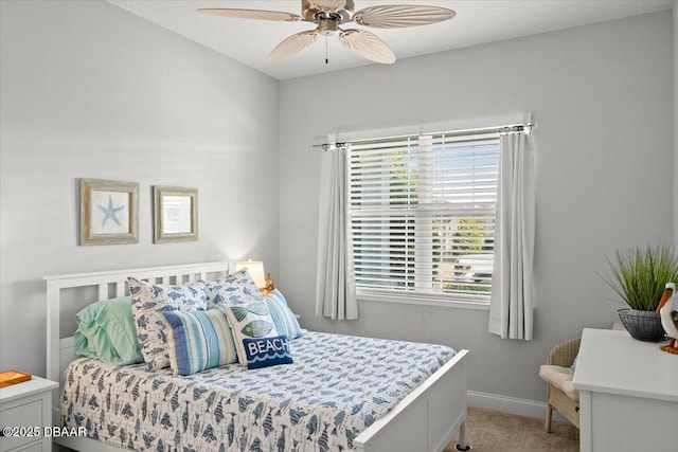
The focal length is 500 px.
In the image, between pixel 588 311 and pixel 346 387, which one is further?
pixel 588 311

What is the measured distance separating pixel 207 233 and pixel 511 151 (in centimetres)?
242

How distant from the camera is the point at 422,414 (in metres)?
2.45

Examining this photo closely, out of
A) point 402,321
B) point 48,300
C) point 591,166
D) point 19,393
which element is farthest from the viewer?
point 402,321

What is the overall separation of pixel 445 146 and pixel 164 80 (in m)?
2.20

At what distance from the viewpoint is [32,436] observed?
7.77 ft

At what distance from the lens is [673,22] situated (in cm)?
321

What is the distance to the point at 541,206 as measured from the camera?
363 cm

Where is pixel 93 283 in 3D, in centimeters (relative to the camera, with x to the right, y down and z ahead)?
(-147, 34, 297)

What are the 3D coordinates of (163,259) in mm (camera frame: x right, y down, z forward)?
(-1262, 244, 3566)

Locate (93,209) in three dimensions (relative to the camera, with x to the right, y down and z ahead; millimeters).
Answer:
(-1516, -105, 3062)

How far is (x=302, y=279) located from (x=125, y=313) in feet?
6.80

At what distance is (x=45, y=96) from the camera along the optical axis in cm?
283

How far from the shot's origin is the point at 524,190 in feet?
11.9

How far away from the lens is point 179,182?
3707 mm

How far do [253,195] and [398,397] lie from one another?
2.61 meters

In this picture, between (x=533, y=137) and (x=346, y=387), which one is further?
(x=533, y=137)

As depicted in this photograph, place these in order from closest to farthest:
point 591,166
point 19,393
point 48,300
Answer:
point 19,393 → point 48,300 → point 591,166

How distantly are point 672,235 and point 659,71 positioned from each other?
1085 millimetres

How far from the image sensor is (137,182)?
11.0 ft

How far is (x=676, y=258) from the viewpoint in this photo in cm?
306

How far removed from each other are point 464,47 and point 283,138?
1845 millimetres

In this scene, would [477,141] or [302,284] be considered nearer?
[477,141]
